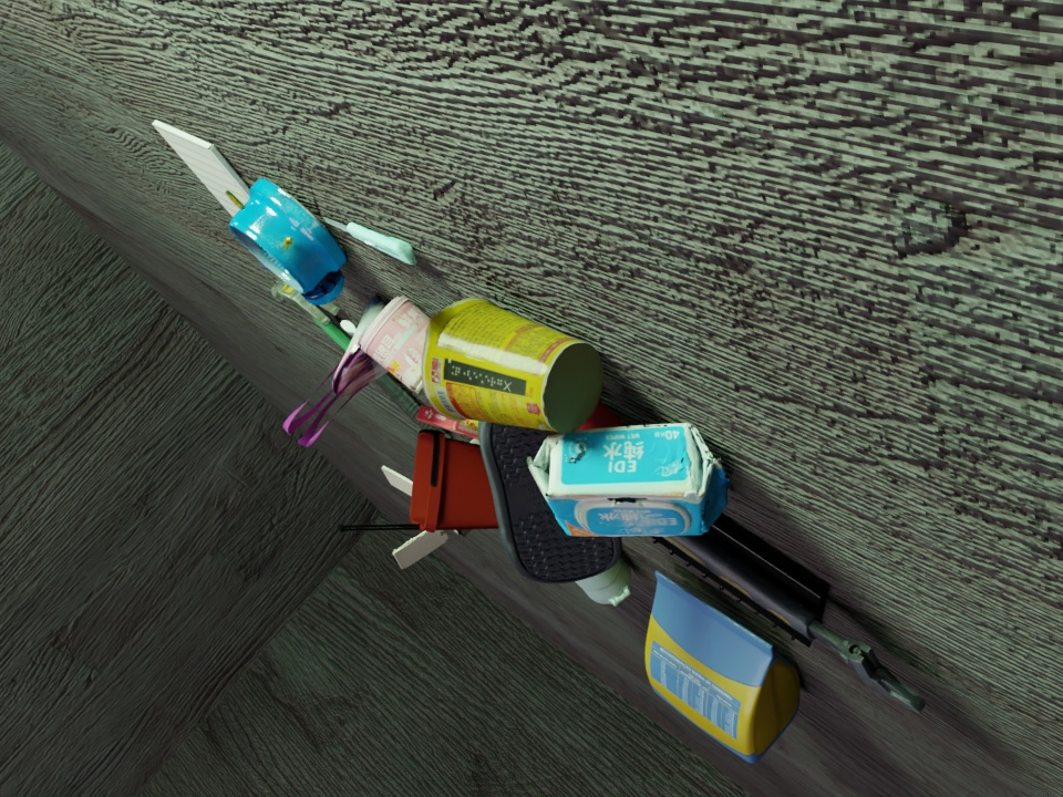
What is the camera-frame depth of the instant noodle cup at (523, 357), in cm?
76.8
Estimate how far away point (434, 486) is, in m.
1.142
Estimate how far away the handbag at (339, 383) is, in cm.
108.1
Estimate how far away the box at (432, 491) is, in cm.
136.6
